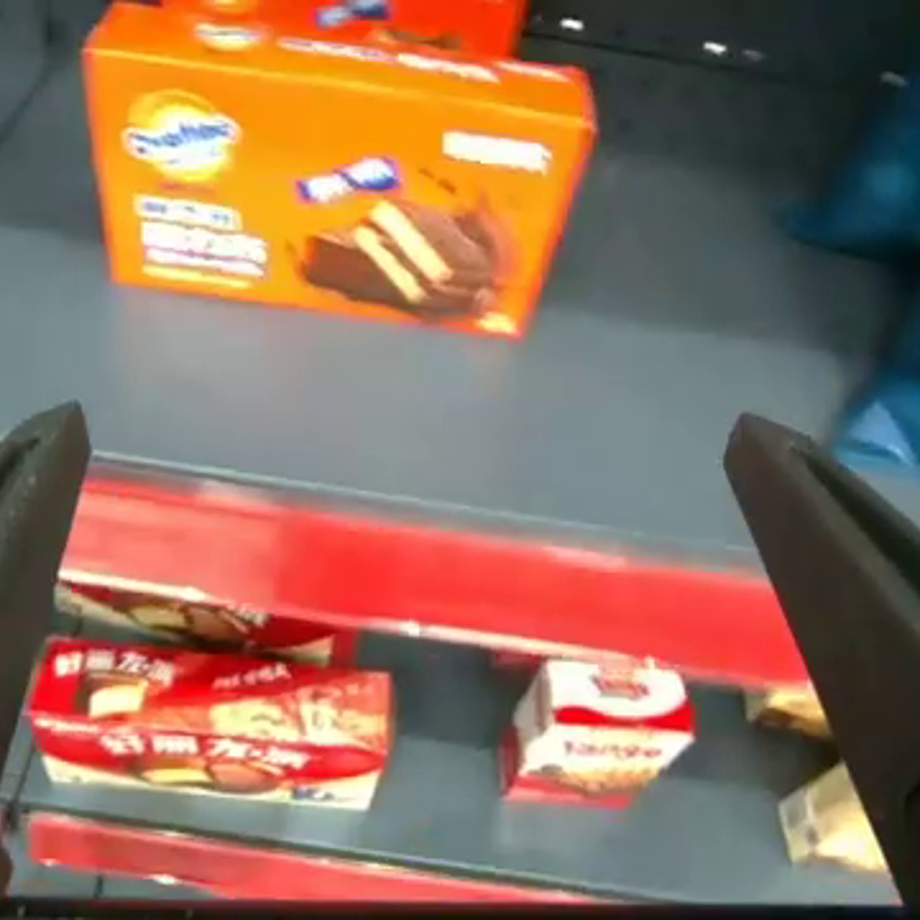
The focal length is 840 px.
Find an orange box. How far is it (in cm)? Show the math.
Location: (338, 177)
Endpoints: (95, 138), (565, 207)
Apparent size = √((565 − 95)² + (207 − 138)²) = 475 px
Real size ≈ 17.9 cm
Distance = focal length × real size ÷ apparent size = 840 × 17.9 ÷ 475 = 31.7 cm
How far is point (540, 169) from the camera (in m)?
0.311
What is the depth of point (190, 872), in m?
0.638
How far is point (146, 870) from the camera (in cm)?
64.3
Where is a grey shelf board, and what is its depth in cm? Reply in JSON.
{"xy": [691, 847], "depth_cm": 66.8}
